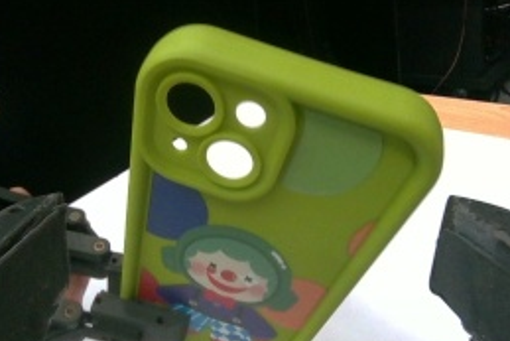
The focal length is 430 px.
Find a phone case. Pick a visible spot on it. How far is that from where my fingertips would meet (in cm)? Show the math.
Where the fingertips would meet: at (240, 217), depth ≈ 11.2 cm
Phone case: at (286, 146), depth ≈ 9.9 cm
Ahead = object depth - fingertip depth = 9.9 - 11.2 = -1.3 cm
Right of the fingertips ≈ 1.0 cm
Down from the fingertips ≈ -1.7 cm
Straight-line distance = √(ahead² + right² + down²) = √((-1.3)² + 1.0² + (-1.7)²) = 2.4 cm
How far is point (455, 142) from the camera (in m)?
0.41
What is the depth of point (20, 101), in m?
1.03
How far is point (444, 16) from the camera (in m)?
1.38
